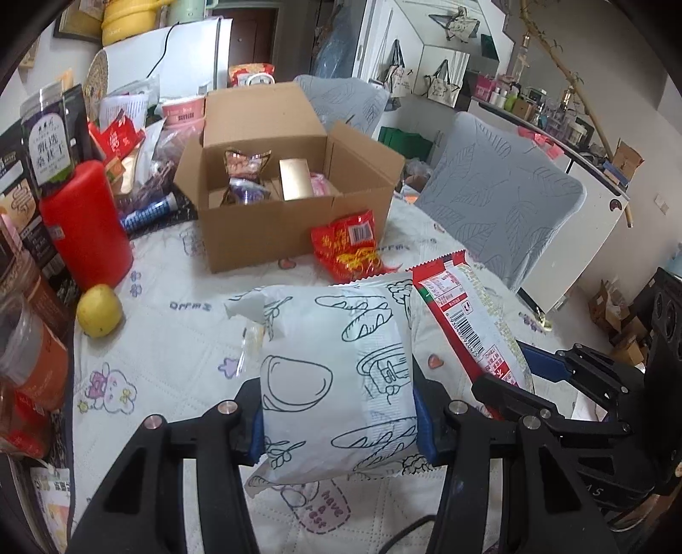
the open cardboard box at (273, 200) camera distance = 9.5 in
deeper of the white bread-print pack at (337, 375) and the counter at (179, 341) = the counter
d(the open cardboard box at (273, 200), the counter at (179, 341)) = 6.6 in
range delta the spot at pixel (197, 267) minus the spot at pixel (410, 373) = 7.6 in
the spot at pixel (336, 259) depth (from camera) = 11.2 in
